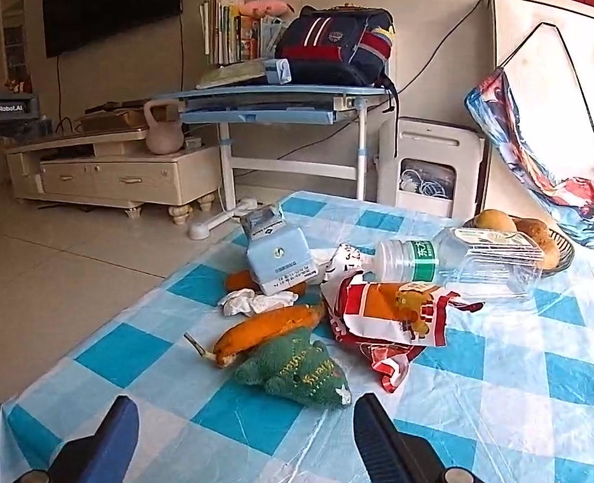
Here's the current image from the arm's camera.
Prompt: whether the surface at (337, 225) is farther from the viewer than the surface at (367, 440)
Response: Yep.

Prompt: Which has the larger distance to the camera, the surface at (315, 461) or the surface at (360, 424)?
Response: The surface at (315, 461).

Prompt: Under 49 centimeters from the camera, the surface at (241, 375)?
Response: Yep.

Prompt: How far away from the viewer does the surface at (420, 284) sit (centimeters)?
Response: 26.0 centimeters.

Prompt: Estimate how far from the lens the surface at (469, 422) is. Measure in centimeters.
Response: 20.7 centimeters.

